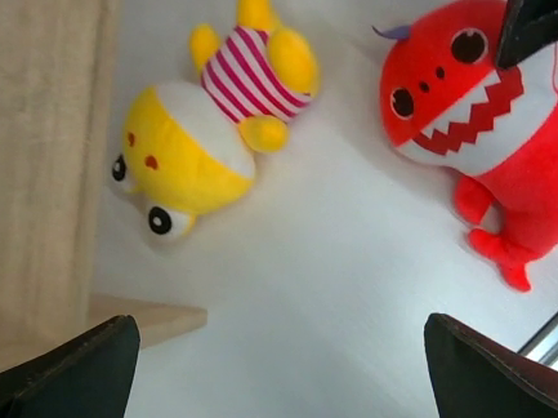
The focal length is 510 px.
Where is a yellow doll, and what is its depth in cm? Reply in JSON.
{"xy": [193, 134], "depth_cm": 36.9}
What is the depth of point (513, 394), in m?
0.092
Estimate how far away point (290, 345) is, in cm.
43.9
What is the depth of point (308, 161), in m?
0.435
